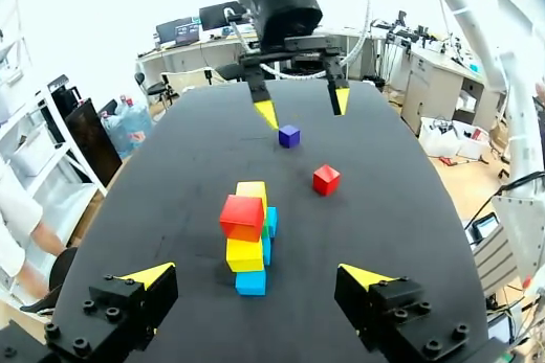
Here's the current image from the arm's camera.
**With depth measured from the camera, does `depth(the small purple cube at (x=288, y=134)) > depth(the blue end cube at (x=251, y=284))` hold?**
yes

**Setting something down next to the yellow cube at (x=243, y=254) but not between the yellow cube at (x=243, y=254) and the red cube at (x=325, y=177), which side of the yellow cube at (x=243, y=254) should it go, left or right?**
left

